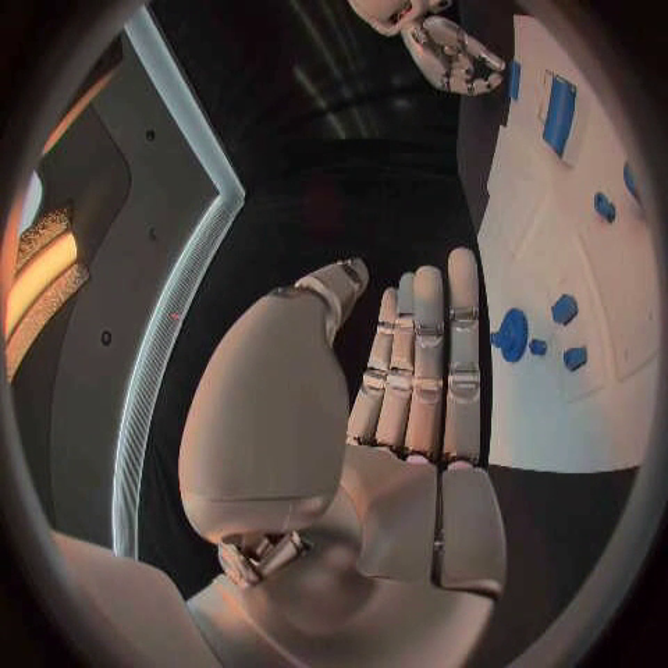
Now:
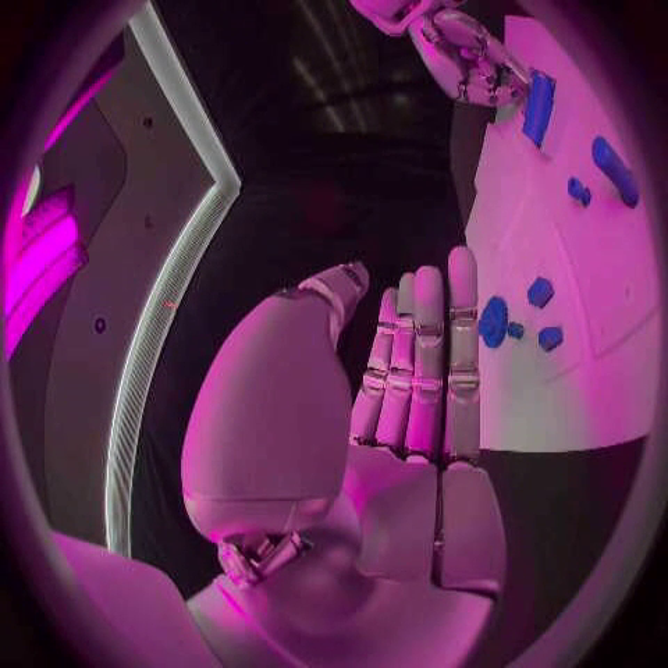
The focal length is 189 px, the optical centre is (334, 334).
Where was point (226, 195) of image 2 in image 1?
[230, 207]
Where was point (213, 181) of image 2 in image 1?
[217, 193]
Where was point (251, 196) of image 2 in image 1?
[255, 207]
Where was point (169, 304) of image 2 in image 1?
[174, 316]
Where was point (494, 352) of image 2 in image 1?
[514, 367]
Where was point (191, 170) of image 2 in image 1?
[194, 182]
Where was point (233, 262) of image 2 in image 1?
[238, 273]
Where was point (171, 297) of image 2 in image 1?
[177, 309]
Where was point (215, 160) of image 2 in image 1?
[218, 171]
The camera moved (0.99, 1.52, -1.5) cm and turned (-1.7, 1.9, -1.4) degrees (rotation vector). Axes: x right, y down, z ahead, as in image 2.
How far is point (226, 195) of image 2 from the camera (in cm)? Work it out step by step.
In image 1: (230, 207)
Lens distortion: too large to triangulate
Depth by eye ~ 146.2 cm
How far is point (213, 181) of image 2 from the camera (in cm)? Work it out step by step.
In image 1: (217, 193)
Lens distortion: too large to triangulate
Depth by eye ~ 138.7 cm
